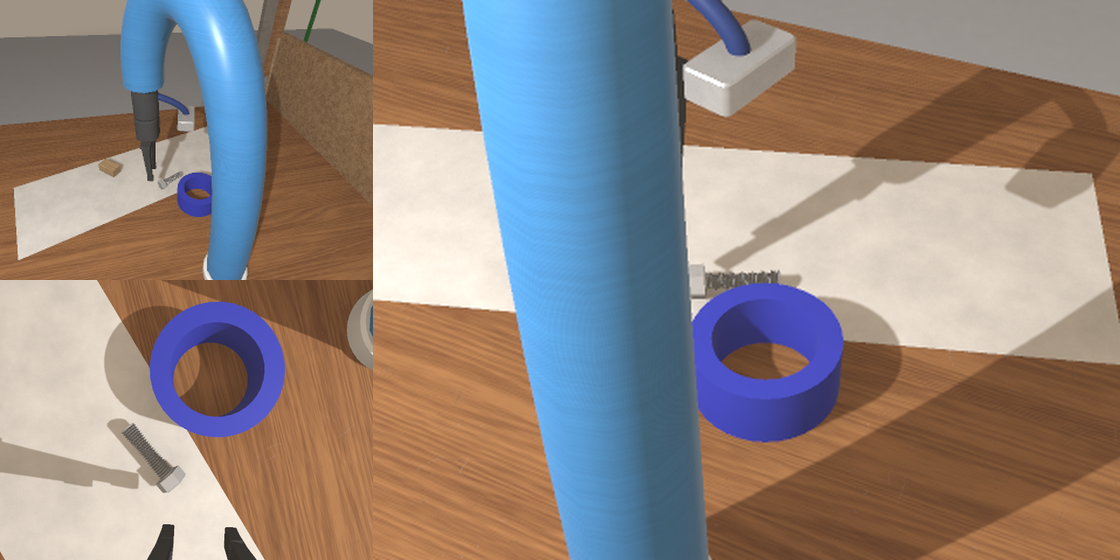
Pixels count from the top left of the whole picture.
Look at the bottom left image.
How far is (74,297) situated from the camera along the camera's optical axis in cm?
22.5

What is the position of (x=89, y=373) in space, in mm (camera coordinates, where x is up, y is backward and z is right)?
(48, -225, -98)

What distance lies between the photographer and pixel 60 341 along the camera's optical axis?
0.225 m

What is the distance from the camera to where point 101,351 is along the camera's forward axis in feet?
0.739

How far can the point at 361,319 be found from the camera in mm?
209

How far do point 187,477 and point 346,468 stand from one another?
0.164 m

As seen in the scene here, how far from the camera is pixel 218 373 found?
226mm

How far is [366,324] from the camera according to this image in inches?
8.13

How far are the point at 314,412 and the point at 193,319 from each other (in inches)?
6.04

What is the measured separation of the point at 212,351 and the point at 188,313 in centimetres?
5.7

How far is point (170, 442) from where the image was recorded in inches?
8.91

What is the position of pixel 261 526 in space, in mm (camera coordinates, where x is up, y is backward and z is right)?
(-109, -228, 77)

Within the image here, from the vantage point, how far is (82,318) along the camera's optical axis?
0.738ft

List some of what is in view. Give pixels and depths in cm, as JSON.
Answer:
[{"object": "bolt", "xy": [157, 461], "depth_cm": 20.9}]

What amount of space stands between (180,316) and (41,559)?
0.272 metres
